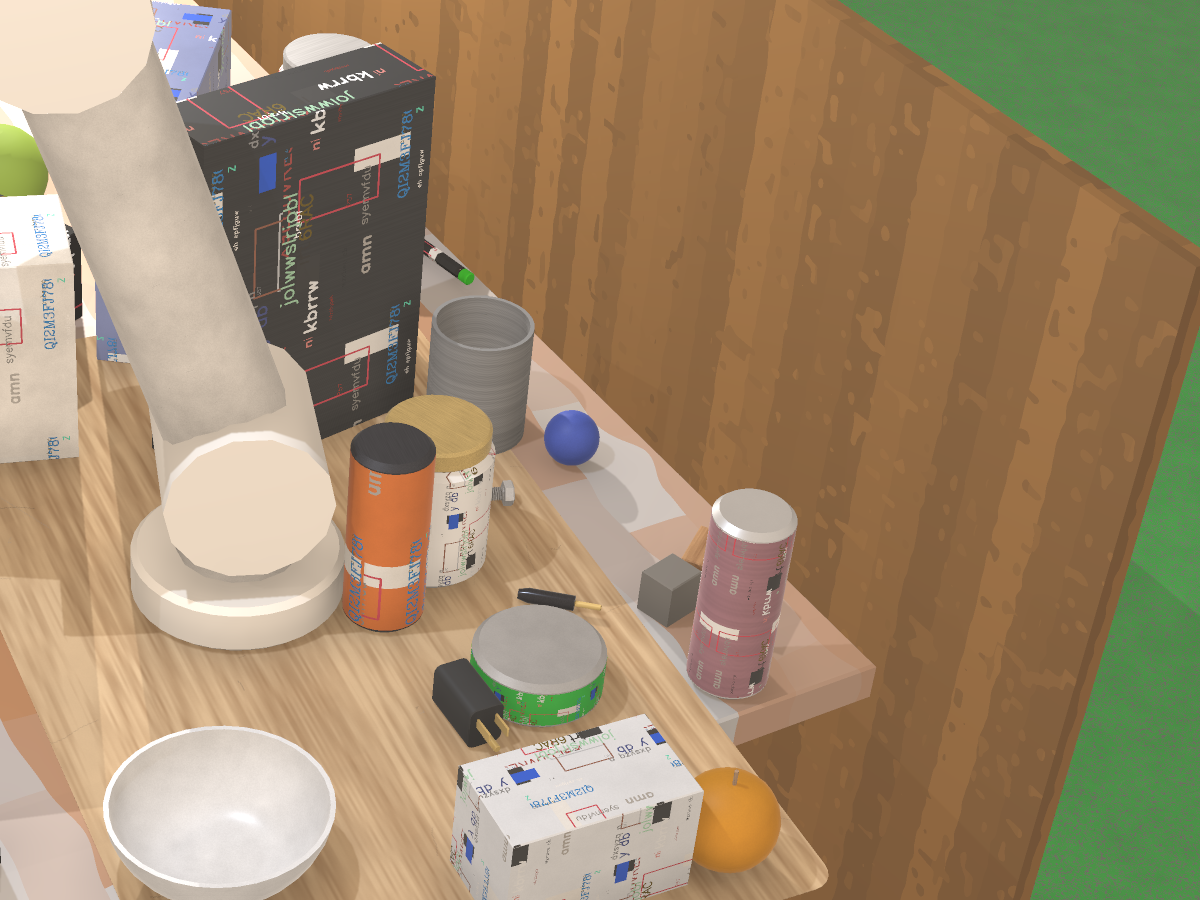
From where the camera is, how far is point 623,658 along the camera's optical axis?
152.7cm

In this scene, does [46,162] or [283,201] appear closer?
[46,162]

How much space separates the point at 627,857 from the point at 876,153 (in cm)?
62.9

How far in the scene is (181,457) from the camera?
1424mm

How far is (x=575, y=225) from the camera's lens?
2123 mm

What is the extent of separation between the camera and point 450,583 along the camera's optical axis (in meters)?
1.560

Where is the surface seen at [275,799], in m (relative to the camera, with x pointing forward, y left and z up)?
(1.368, 0.188, -0.202)

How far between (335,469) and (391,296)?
0.128m

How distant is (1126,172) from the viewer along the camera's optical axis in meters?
4.206

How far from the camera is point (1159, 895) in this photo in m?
2.732

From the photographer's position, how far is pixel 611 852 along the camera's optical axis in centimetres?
131.6

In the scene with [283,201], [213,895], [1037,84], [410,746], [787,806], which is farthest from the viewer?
[1037,84]

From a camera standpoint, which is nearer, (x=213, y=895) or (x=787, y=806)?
(x=213, y=895)

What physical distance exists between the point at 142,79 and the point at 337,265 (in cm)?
33.5

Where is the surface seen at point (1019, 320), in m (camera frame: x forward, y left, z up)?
(1.638, -0.290, 0.090)

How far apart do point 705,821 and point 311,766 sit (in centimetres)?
22.7

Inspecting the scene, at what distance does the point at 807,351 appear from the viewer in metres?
1.863
